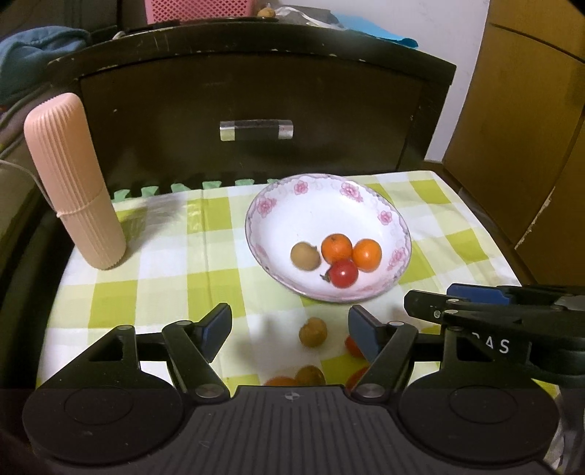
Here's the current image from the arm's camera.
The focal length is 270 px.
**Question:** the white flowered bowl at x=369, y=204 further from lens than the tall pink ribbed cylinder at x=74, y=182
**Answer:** yes

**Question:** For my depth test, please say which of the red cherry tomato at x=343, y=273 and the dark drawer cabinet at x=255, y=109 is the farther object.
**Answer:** Farther: the dark drawer cabinet

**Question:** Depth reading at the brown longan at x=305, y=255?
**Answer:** About 27 centimetres.

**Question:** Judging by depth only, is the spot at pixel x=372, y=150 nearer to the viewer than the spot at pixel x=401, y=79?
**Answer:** no

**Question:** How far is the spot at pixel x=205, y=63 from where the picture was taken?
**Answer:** Roughly 24 centimetres from the viewpoint.

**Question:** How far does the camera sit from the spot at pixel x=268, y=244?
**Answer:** Depth: 29 centimetres.

